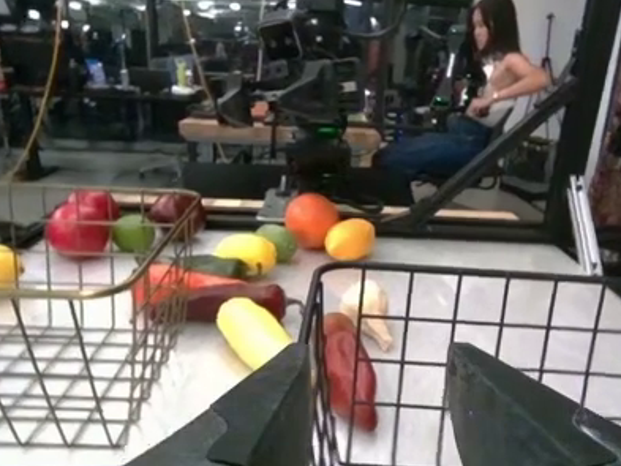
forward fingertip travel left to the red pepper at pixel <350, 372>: 23 cm
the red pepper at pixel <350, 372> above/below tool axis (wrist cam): Down 13 cm
